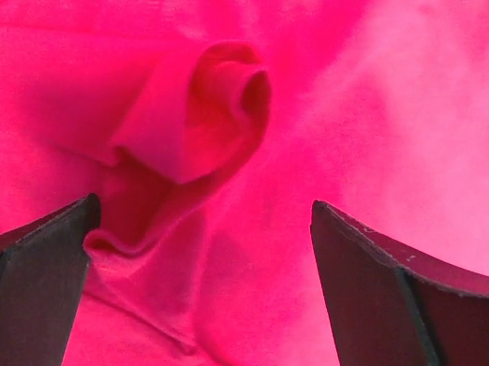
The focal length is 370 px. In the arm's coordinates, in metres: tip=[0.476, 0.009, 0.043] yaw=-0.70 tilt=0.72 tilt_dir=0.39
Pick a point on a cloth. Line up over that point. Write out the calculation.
Cloth: at (389, 76)
Where the gripper would land: (199, 201)
Gap right in the image ≈ 0.111 m
Gap up in the image ≈ 0.052 m
Image right, in the arm's axes = (cos(yaw), sin(yaw)) = (cos(-0.70), sin(-0.70)) = (0.765, -0.644)
Image up, in the arm's axes = (-sin(yaw), cos(yaw)) = (0.644, 0.765)
Move = gap right * image right + gap up * image up = 0.111 * (0.765, -0.644) + 0.052 * (0.644, 0.765) = (0.118, -0.032) m
Goal = tip + move = (0.476, 0.009) + (0.118, -0.032) = (0.594, -0.023) m
Length of the move = sqrt(0.118^2 + (-0.032)^2) = 0.122 m
Lined up before the move (within 0.02 m)? 0.122 >= 0.02, so no
